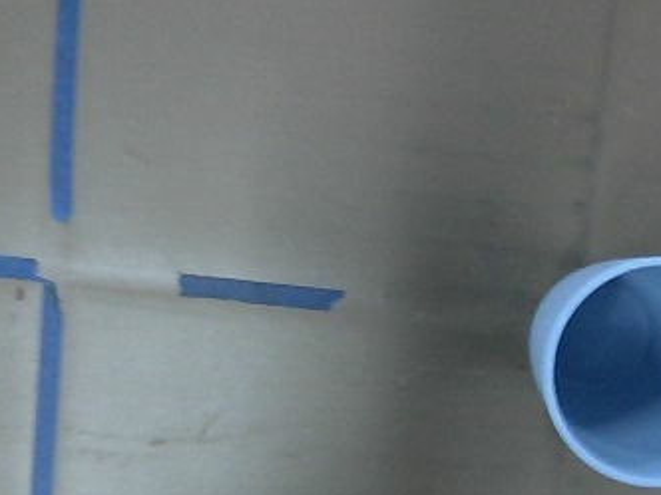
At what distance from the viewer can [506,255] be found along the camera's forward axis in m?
0.405

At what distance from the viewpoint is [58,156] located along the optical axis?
0.420m

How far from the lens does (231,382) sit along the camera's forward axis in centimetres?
41.8

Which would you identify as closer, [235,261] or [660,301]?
[660,301]

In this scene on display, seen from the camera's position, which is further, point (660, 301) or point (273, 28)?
point (273, 28)

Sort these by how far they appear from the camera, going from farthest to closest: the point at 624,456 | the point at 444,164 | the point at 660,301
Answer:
the point at 444,164 > the point at 660,301 > the point at 624,456

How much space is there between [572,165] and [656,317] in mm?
76

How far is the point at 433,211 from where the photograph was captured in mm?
407

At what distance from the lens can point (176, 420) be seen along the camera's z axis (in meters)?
0.421

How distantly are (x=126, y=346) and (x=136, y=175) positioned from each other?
0.252 ft

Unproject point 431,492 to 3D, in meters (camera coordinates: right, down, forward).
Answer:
(0.046, 0.112, 0.413)

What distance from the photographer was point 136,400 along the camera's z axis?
0.422m

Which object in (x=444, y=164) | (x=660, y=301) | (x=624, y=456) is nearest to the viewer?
(x=624, y=456)

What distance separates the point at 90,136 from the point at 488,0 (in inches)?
7.24

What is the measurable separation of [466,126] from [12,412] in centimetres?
24.2

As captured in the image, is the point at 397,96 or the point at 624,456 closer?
the point at 624,456

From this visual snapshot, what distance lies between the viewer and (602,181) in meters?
0.400

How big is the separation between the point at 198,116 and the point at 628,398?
22.5 centimetres

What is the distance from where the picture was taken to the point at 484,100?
40.3 cm

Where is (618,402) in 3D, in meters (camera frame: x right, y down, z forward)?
(0.126, 0.068, 0.393)

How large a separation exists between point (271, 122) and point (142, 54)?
0.207ft

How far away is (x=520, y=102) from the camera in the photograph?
1.317 ft

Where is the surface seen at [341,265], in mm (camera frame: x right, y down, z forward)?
(5, 8, 412)
